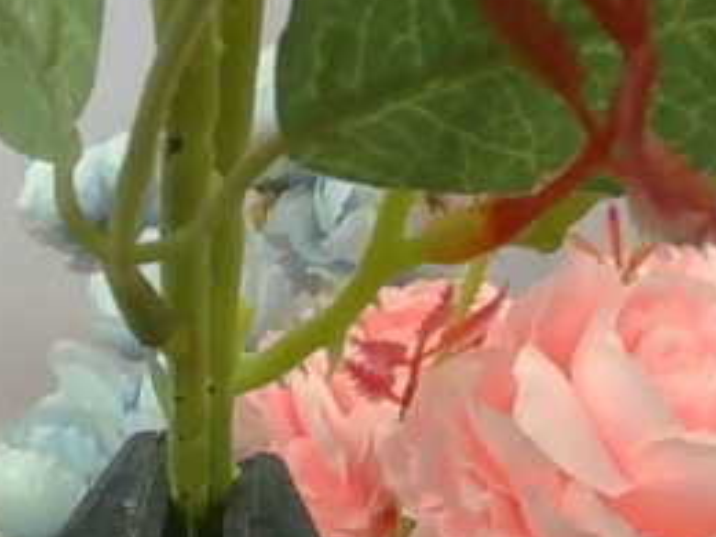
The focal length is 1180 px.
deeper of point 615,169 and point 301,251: Point 301,251.
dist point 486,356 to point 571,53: 0.088m.
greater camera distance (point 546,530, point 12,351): Point 12,351.
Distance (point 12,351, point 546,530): 0.548m.
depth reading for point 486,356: 0.175m.
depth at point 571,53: 0.092m.
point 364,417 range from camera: 0.201m.
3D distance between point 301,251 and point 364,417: 0.150m.
